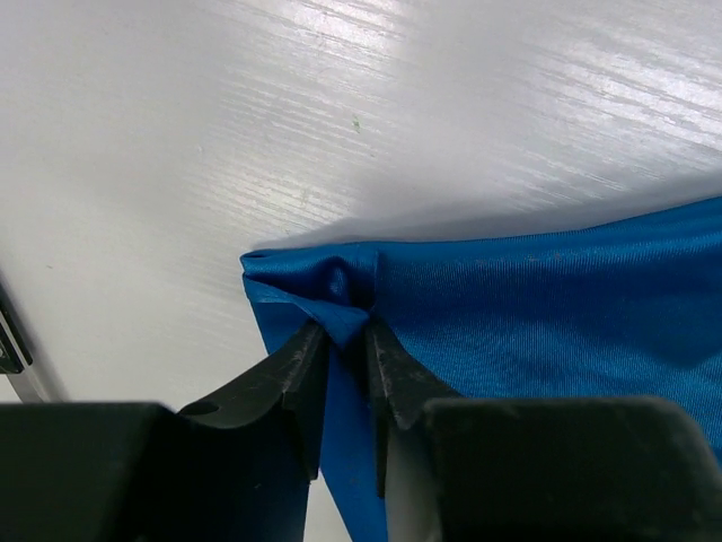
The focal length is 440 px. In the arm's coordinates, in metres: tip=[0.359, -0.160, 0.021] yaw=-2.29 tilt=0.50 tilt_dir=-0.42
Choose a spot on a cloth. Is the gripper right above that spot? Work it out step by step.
Cloth: at (607, 309)
Going straight down, the gripper lands at: (346, 325)
Error right in the picture ≈ 0.081 m
Error up in the picture ≈ 0.011 m
Picture right, in the arm's axes = (cos(yaw), sin(yaw)) = (cos(-2.29), sin(-2.29)) = (-0.659, -0.752)
Picture up, in the arm's axes = (-sin(yaw), cos(yaw)) = (0.752, -0.659)
Move = error right × picture right + error up × picture up = 0.081 × (-0.659, -0.752) + 0.011 × (0.752, -0.659) = (-0.045, -0.068) m
New position = tip + move = (0.359, -0.160) + (-0.045, -0.068) = (0.314, -0.228) m
Length of the move = √((-0.045)² + (-0.068)²) = 0.082 m
Lined up (within 0.02 m)? 0.082 ≥ 0.02, so no
